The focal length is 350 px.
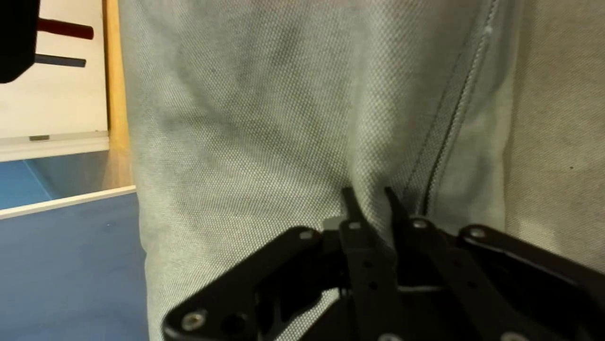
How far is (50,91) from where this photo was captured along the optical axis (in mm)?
1801

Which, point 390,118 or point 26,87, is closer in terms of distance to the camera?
point 390,118

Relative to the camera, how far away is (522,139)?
25.8 centimetres

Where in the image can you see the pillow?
(236,156)

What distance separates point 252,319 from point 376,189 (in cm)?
8.1

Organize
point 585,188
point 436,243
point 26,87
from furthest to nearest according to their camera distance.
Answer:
point 26,87 > point 585,188 > point 436,243

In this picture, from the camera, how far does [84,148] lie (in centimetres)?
202.5

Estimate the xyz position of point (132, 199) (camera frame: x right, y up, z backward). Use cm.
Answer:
(-71.5, -10.8, -143.4)

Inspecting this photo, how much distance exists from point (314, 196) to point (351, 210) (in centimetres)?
3.3

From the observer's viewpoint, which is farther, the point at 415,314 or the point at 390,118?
the point at 390,118

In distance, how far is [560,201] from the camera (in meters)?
0.250

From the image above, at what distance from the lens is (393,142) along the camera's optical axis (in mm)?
146

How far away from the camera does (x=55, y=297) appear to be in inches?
35.87

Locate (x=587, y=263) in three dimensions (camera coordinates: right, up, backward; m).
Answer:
(0.199, -0.063, -0.245)

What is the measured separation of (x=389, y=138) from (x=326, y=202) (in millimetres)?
46

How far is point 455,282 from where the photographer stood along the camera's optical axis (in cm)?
9.0

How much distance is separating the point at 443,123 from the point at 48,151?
231.0 centimetres

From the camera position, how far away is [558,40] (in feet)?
0.781
